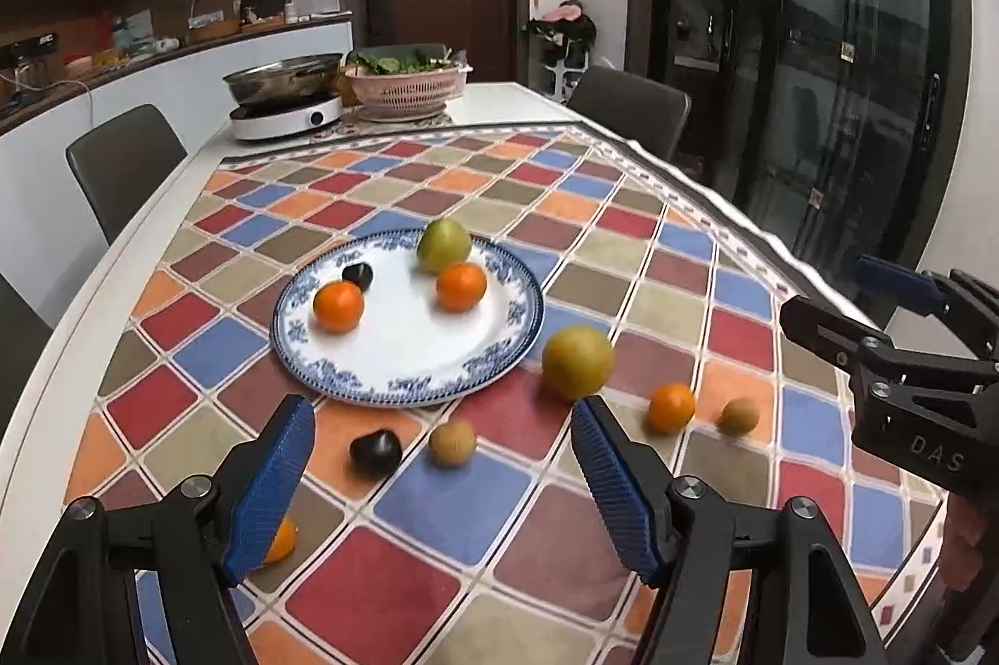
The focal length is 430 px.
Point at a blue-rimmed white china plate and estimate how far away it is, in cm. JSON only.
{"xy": [409, 367], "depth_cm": 29.9}
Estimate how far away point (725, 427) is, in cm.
23.9
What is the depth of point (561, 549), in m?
0.193
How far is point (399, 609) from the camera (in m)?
0.170
